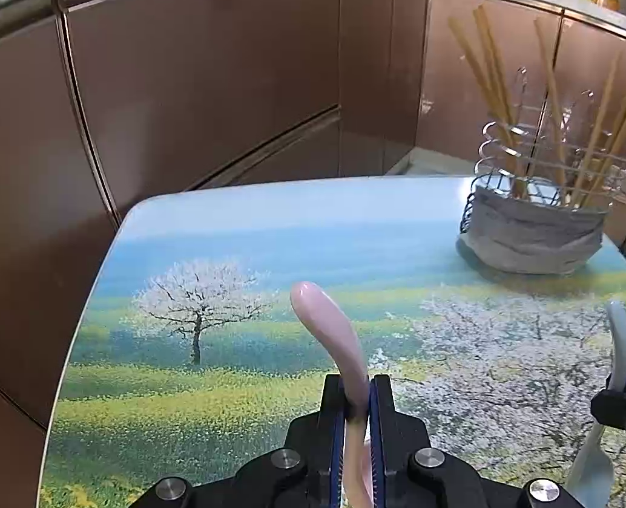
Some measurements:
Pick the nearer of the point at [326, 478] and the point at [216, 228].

point at [326, 478]

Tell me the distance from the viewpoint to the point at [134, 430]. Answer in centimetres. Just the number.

22

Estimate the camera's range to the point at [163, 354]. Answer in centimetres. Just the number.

27

